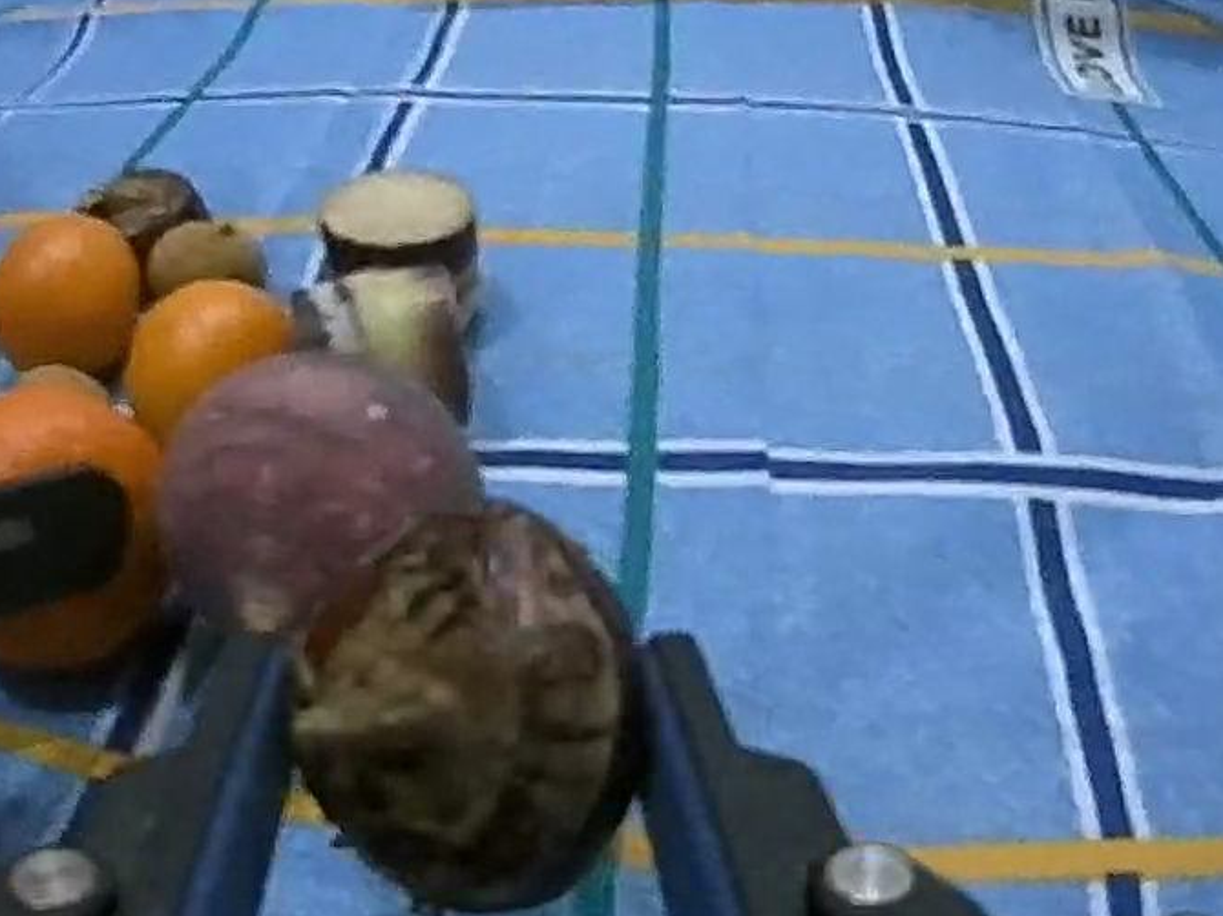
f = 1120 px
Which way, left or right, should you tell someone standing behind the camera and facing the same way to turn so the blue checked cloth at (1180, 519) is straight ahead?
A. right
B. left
A
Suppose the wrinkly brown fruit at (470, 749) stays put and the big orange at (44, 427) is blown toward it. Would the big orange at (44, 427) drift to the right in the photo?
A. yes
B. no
A
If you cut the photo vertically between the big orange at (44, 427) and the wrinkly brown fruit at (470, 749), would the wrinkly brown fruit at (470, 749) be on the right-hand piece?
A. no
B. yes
B
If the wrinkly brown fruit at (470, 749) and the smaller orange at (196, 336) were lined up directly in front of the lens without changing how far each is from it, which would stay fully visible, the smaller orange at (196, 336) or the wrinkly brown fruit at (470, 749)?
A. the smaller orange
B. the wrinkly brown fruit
B
